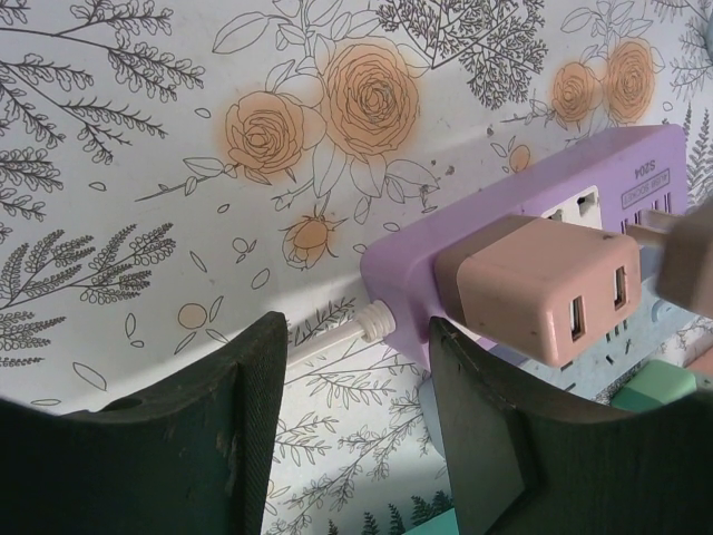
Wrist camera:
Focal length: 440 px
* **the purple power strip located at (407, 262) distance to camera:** 14.3 cm
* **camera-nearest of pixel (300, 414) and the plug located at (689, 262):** the plug located at (689, 262)
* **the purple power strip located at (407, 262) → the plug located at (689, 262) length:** 7.9 cm
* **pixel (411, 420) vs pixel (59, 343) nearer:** pixel (59, 343)
